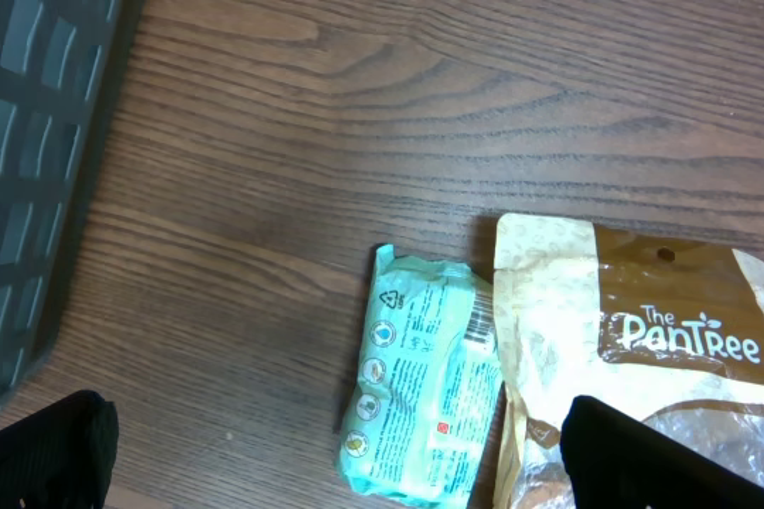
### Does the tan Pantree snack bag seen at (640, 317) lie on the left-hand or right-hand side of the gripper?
right

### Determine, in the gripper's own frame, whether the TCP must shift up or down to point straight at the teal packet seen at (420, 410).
down

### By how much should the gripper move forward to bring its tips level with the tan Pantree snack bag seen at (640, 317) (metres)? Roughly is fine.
0.09 metres

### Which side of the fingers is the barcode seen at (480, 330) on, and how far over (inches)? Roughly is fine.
3 inches right

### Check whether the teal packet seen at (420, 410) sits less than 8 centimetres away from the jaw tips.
no

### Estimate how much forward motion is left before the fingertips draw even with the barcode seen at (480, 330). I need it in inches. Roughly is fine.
5 inches

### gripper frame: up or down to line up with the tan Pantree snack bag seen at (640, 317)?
down

